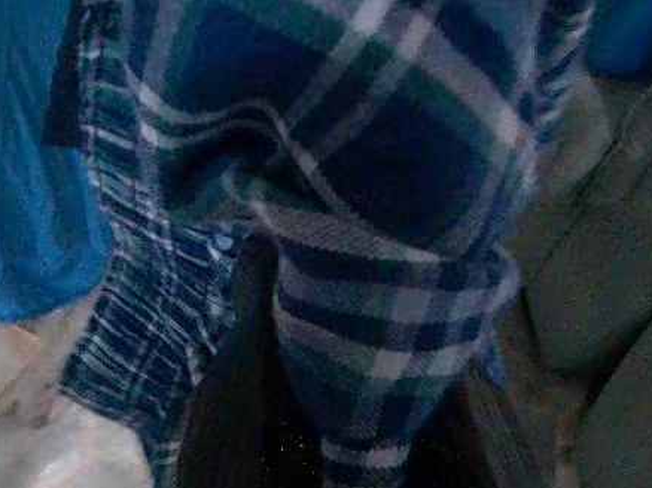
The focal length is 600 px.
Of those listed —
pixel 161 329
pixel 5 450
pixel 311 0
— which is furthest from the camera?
pixel 5 450

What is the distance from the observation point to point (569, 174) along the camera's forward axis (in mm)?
844

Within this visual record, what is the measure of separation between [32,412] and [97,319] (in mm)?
737

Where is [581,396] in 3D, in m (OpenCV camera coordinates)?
(0.390, 0.235, 0.954)

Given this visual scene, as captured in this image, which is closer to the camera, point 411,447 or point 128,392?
point 411,447

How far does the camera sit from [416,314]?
0.188 ft

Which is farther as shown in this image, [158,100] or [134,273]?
[134,273]

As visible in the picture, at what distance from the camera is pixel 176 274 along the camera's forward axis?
0.136 metres

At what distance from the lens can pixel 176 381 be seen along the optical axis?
148 mm

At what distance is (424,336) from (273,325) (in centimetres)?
1.7

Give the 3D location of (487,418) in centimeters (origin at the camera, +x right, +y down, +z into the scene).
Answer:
(1.7, 1.8, 6.4)

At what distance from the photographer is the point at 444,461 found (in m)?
0.062

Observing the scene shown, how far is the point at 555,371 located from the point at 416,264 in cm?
98.4

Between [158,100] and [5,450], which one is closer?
[158,100]

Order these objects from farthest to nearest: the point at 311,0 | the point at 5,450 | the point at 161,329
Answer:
the point at 5,450, the point at 161,329, the point at 311,0

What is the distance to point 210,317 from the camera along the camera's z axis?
0.423 feet

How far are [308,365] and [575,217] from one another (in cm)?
89.7

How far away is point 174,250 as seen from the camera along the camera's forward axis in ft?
0.441

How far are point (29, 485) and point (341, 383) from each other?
2.693 feet

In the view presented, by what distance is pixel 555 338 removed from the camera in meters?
0.924

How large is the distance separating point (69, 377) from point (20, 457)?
0.701 m

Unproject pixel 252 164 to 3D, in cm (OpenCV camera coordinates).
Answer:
(-0.8, -0.8, 6.2)

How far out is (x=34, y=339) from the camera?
0.862m
